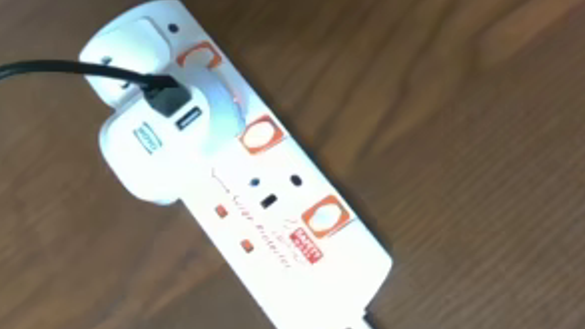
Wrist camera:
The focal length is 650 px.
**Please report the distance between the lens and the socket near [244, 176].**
13.2 in

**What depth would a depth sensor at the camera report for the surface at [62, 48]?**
15.3 in

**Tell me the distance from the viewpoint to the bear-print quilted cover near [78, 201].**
I don't see a bear-print quilted cover.

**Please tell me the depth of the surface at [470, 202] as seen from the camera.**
13.9 in

